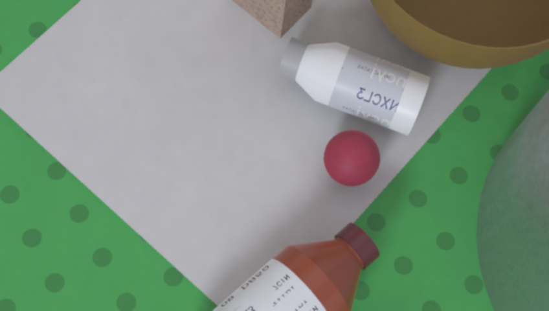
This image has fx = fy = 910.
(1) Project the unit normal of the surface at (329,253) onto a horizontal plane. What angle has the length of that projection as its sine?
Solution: About 36°
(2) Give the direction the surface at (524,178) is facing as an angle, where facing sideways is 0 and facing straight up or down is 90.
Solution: About 0°
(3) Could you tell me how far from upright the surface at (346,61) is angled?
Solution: About 85°
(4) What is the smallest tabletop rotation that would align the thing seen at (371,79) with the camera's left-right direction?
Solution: About 21°
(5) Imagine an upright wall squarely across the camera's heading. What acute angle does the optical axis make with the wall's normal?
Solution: About 70°
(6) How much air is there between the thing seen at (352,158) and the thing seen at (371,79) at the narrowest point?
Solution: About 1.2cm
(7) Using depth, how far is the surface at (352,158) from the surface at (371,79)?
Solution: About 5.9cm
